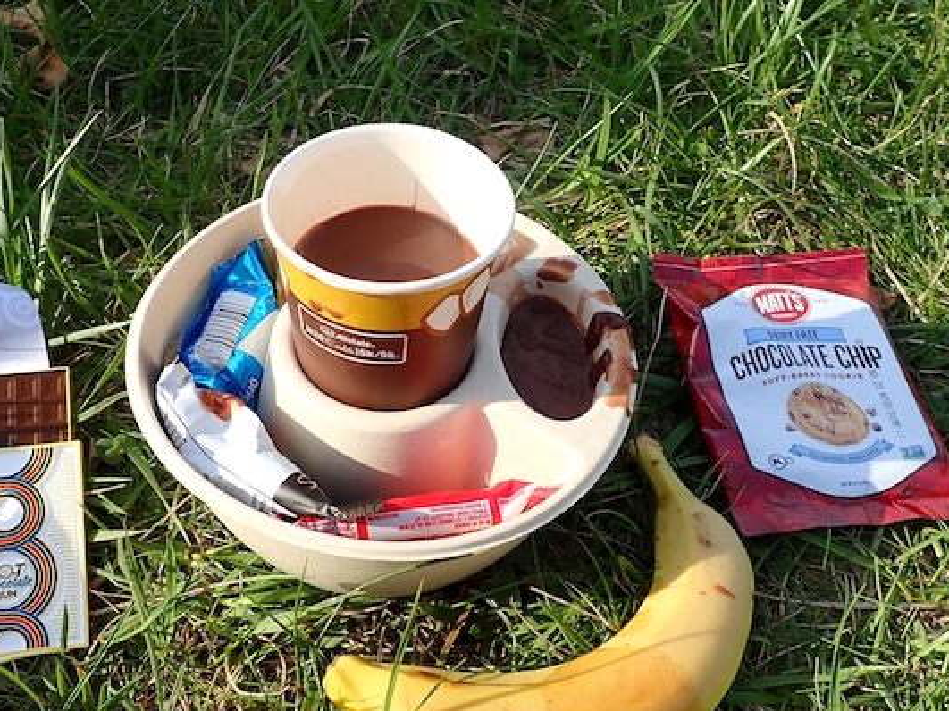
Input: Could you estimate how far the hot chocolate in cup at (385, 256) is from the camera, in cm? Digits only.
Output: 61.7
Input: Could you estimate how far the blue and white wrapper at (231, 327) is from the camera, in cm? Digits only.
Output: 64.1
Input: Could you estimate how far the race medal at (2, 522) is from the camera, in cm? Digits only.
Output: 66.1
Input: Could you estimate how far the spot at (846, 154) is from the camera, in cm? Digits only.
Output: 77.9
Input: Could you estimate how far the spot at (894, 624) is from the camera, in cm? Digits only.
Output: 65.5
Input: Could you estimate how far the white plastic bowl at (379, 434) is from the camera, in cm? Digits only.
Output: 60.5
